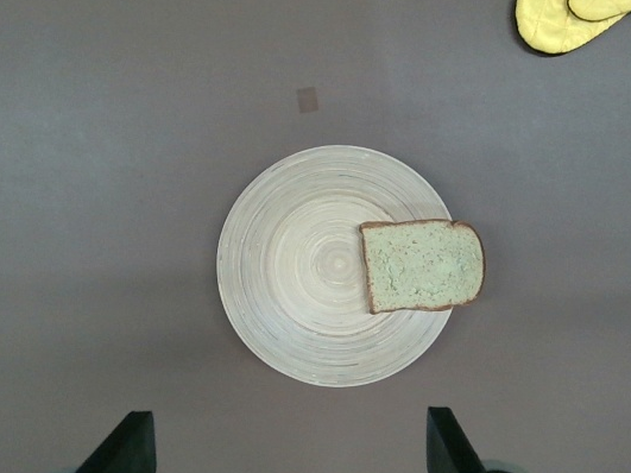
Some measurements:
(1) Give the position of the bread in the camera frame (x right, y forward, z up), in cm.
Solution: (12.4, 55.0, -2.6)
